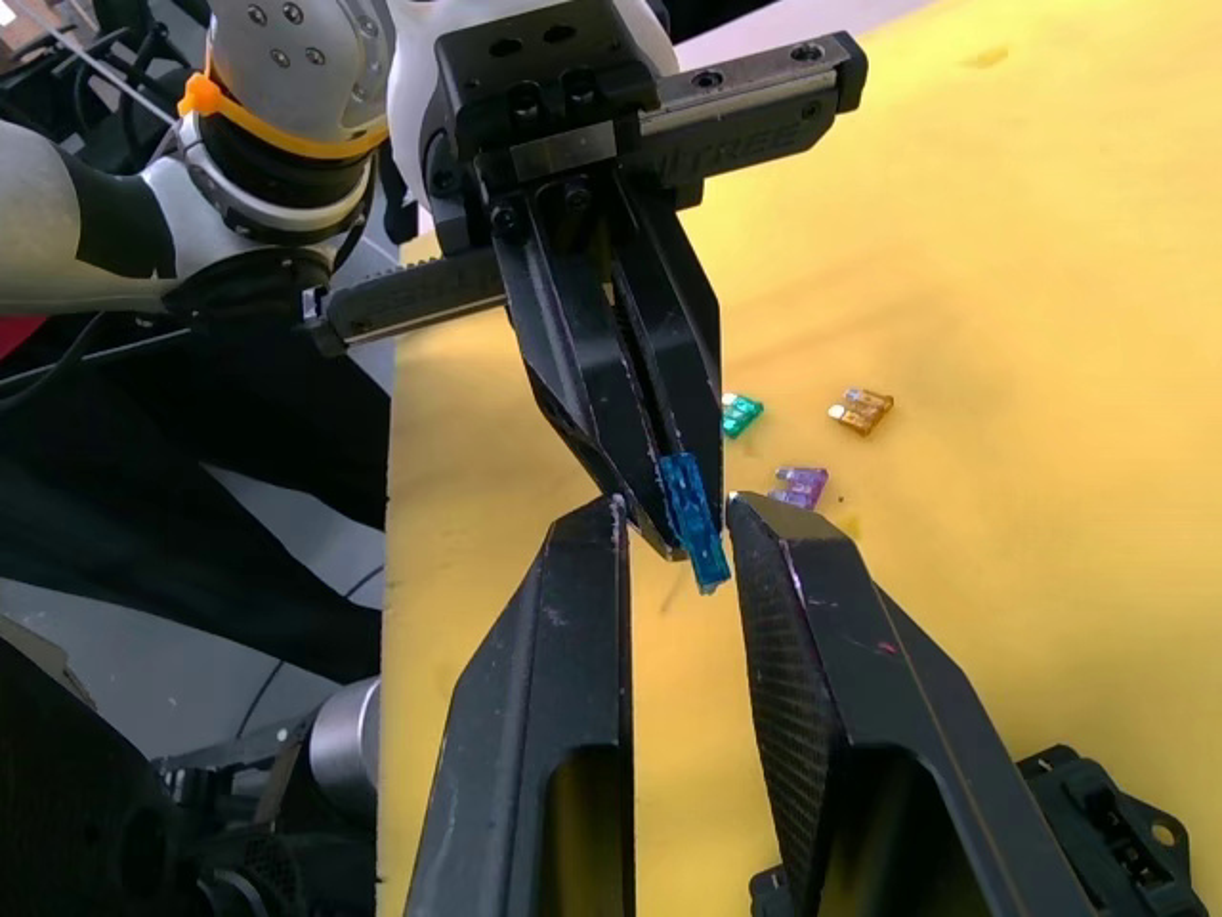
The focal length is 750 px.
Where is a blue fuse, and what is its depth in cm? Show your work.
Location: (692, 516)
Edges: (672, 454), (714, 589)
Size in the image = √((714 - 672)² + (589 - 454)²) = 141 px
True size ≈ 1.9 cm
Depth = focal length · true size / size in the image = 750 · 1.9 / 141 = 10.1 cm
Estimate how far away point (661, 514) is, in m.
0.101
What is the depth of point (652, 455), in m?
0.105
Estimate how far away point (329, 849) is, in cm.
37.2
